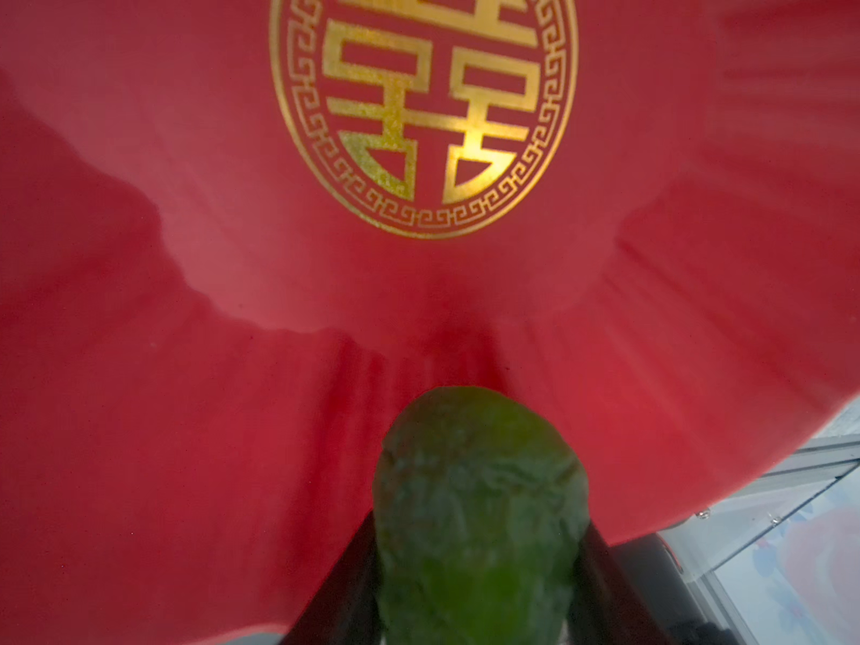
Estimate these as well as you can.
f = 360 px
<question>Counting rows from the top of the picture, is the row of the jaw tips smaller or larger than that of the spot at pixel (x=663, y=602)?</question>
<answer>The row number is smaller for the jaw tips.</answer>
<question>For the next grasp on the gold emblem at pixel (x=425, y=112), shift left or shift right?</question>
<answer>Left, judging by the image.</answer>
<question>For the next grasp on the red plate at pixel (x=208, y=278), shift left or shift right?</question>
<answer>Left, judging by the image.</answer>
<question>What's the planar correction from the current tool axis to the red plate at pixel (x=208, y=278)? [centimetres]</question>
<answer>Move the gripper 6.4 cm left and 5.8 cm up.</answer>
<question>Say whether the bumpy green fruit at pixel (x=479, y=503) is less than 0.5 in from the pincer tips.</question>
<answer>no</answer>
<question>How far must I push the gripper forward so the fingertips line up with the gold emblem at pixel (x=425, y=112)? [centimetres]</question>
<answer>About 2.3 cm along the axis.</answer>
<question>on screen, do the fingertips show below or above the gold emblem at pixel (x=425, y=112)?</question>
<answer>In the picture, the fingertips are below the gold emblem at pixel (x=425, y=112).</answer>
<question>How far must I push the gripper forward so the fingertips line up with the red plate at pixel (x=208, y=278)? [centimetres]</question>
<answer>I'd say 1.8 cm.</answer>
